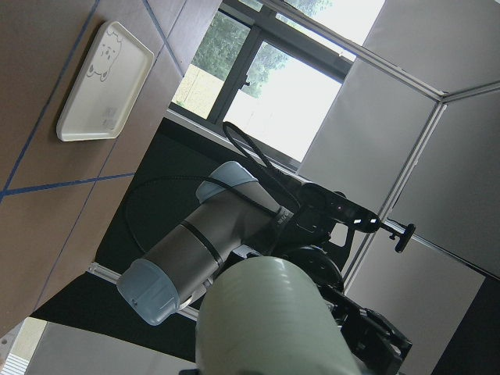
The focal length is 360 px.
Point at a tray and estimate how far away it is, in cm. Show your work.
Location: (115, 69)
Edge pixels: (82, 140), (131, 34)
Size in the image = sqrt((131 - 82)^2 + (140 - 34)^2) = 117 px
True size: about 22.4 cm
Depth = focal length * true size / size in the image = 360 * 22.4 / 117 = 68.9 cm
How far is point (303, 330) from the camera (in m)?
0.126
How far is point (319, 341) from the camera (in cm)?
12.4
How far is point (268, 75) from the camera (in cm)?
268.3
